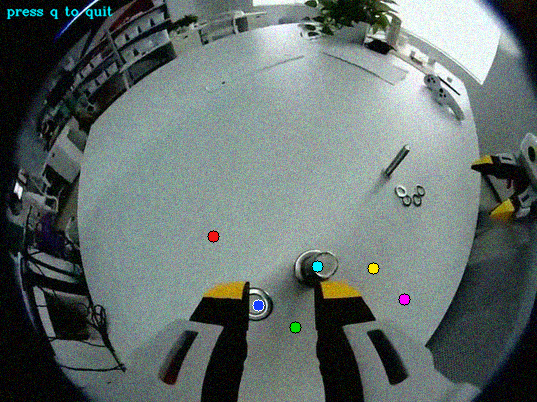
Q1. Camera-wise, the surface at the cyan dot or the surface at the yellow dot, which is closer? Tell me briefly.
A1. the surface at the cyan dot

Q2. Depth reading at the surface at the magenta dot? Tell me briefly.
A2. Around 14.6 centimetres.

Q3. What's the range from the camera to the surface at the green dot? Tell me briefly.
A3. Around 14.8 centimetres.

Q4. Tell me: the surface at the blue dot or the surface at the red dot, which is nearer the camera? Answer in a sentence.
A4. It looks like the surface at the blue dot is nearer.

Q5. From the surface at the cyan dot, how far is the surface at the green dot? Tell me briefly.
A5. Estimated: 9.3 centimetres.

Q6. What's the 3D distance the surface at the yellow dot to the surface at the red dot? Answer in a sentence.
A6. It's about 18.2 centimetres.

